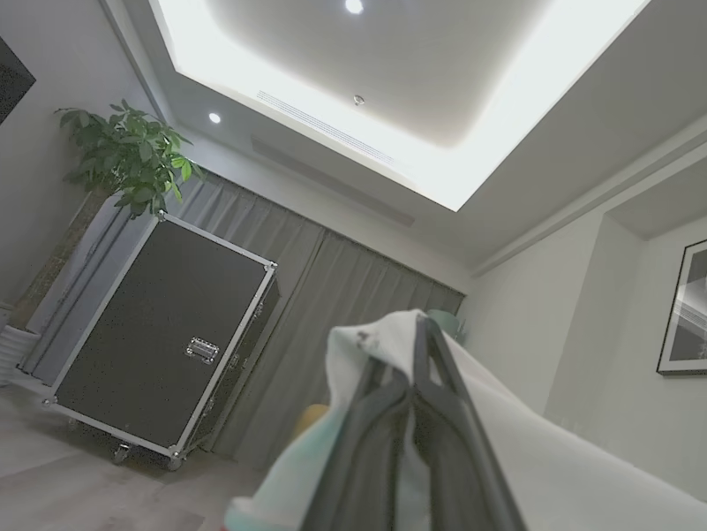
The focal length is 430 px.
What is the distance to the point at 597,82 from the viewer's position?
1.842m

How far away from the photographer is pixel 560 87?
1914 mm

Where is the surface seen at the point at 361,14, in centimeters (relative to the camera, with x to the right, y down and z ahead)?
(4.4, -123.1, 220.2)

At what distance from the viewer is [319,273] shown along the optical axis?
3.724m

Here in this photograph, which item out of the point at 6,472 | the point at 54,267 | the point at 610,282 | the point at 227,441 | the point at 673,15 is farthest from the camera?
the point at 227,441

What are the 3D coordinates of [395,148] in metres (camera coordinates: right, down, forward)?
(0.297, -0.795, 3.009)

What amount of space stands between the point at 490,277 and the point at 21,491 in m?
3.005

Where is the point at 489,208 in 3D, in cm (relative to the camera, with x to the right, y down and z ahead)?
(94.7, -39.4, 295.3)

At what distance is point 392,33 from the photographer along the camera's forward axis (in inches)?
87.20

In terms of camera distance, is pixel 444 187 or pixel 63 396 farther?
pixel 444 187

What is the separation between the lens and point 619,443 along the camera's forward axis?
1.614 meters

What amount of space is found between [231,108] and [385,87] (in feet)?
4.383

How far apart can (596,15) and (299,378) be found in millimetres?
2977

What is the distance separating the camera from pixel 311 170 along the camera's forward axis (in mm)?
3650

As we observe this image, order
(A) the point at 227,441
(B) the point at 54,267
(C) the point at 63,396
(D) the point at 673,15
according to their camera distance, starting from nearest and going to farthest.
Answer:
(D) the point at 673,15, (C) the point at 63,396, (B) the point at 54,267, (A) the point at 227,441

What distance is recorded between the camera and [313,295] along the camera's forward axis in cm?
366.8

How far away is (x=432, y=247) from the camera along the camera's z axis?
3825 mm

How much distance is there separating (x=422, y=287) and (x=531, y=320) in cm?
155.6

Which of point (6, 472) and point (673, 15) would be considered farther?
point (6, 472)

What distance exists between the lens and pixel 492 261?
336.4cm

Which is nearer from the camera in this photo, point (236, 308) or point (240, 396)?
point (236, 308)

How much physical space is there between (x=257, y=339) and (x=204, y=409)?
0.904m

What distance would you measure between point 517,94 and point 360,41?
869 mm
